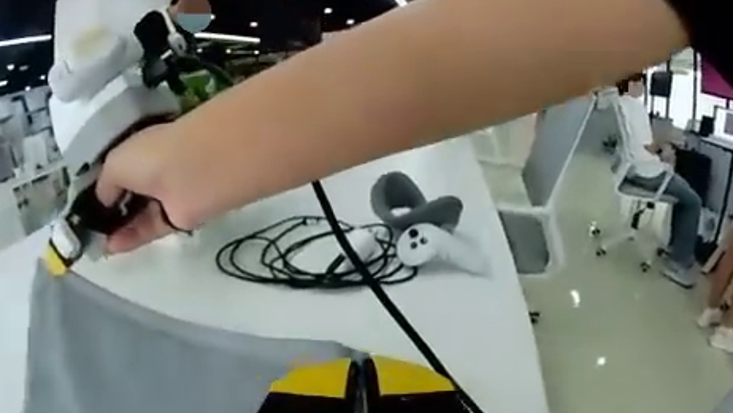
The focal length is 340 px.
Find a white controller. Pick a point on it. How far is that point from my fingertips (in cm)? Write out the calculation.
Where the fingertips would meet: at (369, 336), depth ≈ 12.4 cm
White controller: at (424, 243), depth ≈ 46.6 cm
Ahead = object depth - fingertip depth = 46.6 - 12.4 = 34.2 cm
Right of the fingertips ≈ 6.9 cm
Down from the fingertips ≈ 0.2 cm
Total distance = √(ahead² + right² + down²) = √(34.2² + 6.9² + 0.2²) = 34.9 cm
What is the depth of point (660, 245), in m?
1.969
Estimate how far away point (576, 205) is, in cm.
284.8
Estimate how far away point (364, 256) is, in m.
0.474
